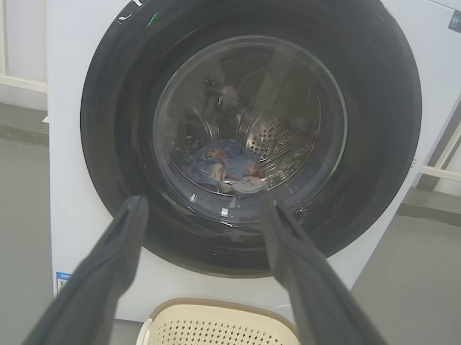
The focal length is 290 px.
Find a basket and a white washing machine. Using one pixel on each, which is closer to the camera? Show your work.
Basket: pixel (204, 334), depth: about 57.8 cm
White washing machine: pixel (262, 64), depth: about 42.1 cm
Depths: 42.1 < 57.8
Closer to the camera: white washing machine
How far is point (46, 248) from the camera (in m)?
0.764
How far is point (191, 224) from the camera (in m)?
0.480
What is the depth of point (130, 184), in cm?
43.8
